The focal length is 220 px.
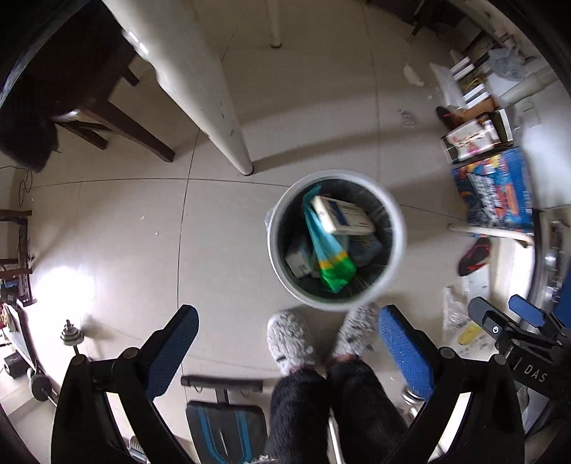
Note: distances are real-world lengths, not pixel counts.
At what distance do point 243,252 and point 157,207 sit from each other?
0.327 metres

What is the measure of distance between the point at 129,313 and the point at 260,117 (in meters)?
0.829

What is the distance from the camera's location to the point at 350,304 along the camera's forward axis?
369 millimetres

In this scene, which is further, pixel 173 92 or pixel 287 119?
pixel 287 119

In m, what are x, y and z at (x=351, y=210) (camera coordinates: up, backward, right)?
(0.067, -0.415, 0.124)

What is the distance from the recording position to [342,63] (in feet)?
2.001

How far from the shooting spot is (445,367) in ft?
0.197

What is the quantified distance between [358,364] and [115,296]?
86.1 centimetres

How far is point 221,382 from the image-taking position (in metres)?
0.626

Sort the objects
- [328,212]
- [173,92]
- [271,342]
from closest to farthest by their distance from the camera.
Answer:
[173,92]
[328,212]
[271,342]

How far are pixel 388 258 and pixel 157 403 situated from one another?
3.442 ft

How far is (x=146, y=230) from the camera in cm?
61.8

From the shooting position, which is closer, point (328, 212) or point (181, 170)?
point (328, 212)

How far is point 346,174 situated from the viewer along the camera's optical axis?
362 mm

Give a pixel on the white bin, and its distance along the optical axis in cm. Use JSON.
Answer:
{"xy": [398, 228], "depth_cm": 37.1}

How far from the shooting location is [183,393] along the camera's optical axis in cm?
64.3

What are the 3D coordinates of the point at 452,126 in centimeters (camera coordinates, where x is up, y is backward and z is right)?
(48.2, -60.6, 67.0)

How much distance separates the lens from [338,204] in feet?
1.300
